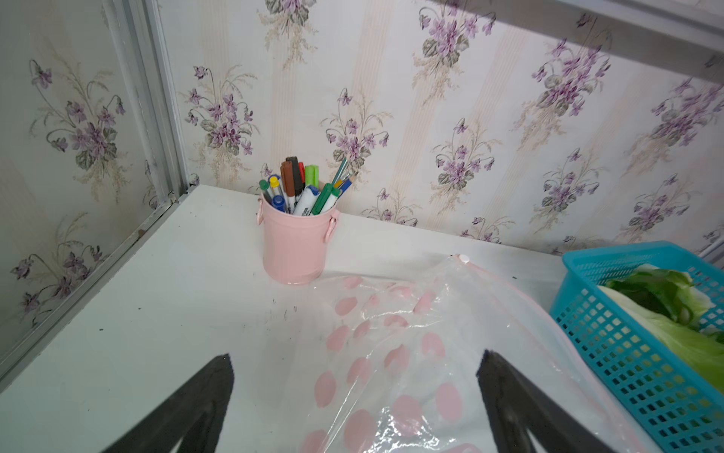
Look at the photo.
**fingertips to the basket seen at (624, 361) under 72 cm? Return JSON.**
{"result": true}

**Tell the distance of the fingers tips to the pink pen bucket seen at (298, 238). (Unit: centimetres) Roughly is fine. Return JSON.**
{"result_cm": 22}

